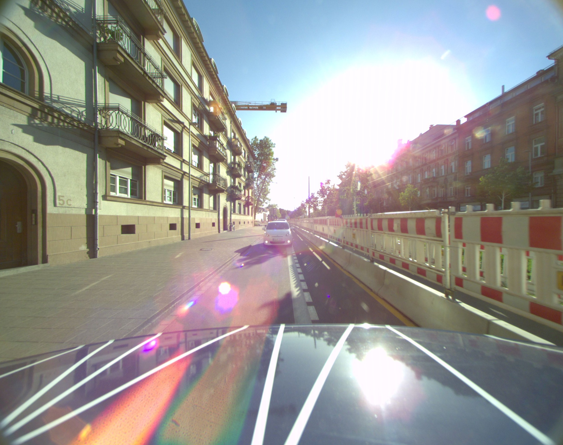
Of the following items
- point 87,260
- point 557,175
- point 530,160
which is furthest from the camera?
point 530,160

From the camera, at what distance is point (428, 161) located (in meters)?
40.8

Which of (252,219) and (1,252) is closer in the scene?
(1,252)

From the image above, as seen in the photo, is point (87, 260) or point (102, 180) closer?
point (87, 260)

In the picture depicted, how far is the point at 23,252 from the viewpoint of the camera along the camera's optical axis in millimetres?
5759

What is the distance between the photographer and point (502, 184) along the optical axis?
13.5 metres

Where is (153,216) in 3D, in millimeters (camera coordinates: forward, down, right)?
(10884, -303, -6790)

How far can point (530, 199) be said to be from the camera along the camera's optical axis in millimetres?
23733

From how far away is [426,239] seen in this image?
9.47 ft

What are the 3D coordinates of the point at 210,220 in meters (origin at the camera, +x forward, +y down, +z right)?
(18.91, -0.15, -6.55)

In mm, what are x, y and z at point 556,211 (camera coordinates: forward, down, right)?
(21301, -1205, 28947)

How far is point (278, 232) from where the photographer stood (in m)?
11.6

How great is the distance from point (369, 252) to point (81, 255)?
9.19 m

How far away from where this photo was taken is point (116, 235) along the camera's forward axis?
27.9ft

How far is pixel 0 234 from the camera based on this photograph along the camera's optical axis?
5337 millimetres

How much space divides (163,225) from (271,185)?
41.9m

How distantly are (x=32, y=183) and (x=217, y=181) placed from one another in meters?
15.4

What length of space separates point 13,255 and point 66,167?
2872mm

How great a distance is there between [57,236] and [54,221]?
480mm

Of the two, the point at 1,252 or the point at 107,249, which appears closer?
the point at 1,252

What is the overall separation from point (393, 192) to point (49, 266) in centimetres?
6174

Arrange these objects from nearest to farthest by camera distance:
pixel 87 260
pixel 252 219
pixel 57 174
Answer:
pixel 57 174 < pixel 87 260 < pixel 252 219

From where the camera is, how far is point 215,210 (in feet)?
68.2
